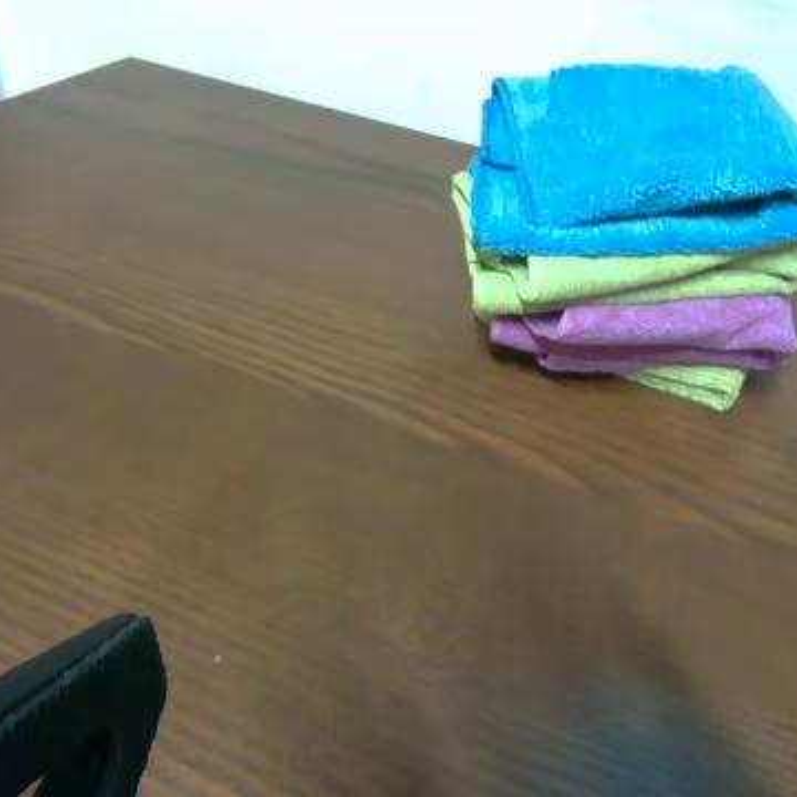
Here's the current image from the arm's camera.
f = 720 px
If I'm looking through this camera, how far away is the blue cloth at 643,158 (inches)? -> That's 12.8 inches.
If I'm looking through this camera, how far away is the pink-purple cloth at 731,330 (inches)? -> That's 13.7 inches.
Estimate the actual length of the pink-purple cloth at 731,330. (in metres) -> Best guess, 0.151 metres.
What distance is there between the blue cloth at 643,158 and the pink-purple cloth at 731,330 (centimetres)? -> About 9.3 centimetres.
